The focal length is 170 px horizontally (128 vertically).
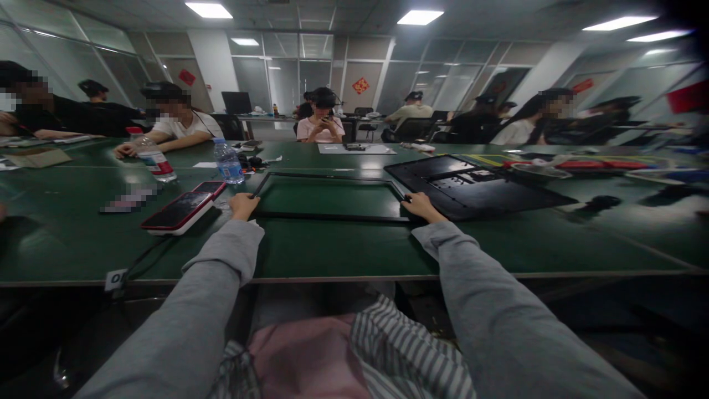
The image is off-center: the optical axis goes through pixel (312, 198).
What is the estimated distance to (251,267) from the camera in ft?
0.98

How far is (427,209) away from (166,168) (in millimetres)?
893

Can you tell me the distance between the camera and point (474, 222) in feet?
1.45

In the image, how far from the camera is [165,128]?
4.100 ft

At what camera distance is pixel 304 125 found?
155.2 centimetres

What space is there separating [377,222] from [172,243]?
18.54 inches

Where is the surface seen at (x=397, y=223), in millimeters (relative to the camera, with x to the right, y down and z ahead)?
(214, 83, 433)

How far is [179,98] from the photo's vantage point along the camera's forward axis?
3.805 feet

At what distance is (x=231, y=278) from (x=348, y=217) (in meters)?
0.31

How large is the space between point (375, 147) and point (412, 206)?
87.6 centimetres

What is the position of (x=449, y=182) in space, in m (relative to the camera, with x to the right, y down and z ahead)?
(0.502, -0.078, 0.629)

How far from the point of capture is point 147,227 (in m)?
0.38

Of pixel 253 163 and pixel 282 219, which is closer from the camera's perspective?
pixel 282 219

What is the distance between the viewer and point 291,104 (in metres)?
6.82

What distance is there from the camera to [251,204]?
438 millimetres

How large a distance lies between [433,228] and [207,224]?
0.53m

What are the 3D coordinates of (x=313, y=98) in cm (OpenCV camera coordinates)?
(0.4, -107.4, 138.5)

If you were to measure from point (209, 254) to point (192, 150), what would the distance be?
119.9 cm

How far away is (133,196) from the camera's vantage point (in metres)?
0.48
